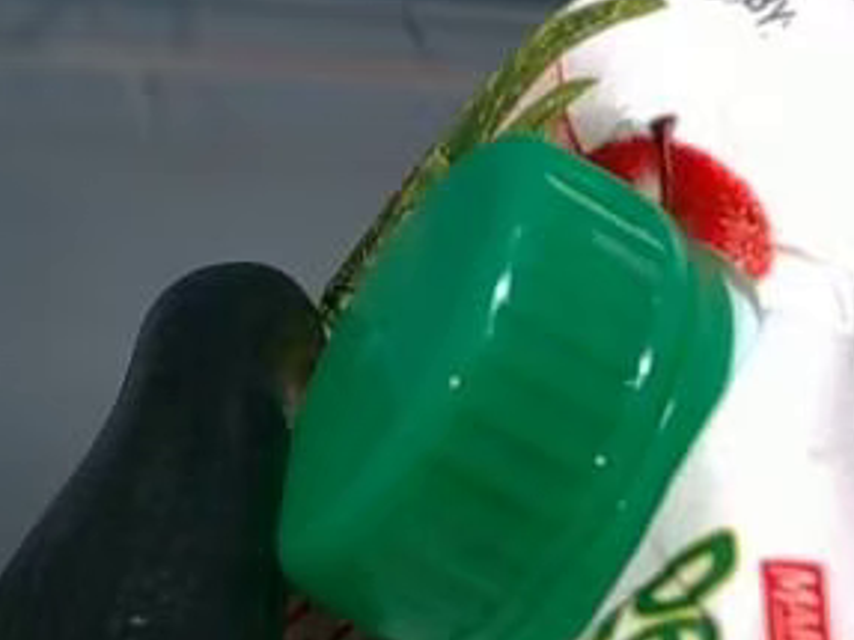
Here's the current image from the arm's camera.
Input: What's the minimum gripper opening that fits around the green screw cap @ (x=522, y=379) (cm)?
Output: Around 2.2cm
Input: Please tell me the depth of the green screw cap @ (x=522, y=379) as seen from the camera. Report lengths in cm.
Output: Around 6.1cm
